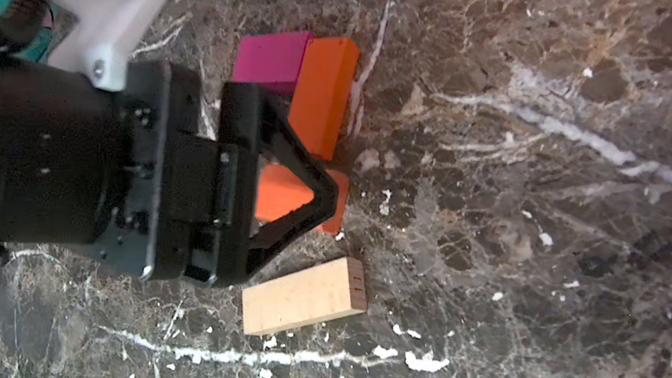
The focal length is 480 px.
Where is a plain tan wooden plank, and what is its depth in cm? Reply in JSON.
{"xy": [318, 294], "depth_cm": 24.3}
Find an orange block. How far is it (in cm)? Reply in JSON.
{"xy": [333, 56], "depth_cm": 26.1}
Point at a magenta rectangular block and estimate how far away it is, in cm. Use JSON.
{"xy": [271, 53], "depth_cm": 29.2}
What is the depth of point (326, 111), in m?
0.259
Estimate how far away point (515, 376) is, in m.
0.194
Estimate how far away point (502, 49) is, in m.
0.219
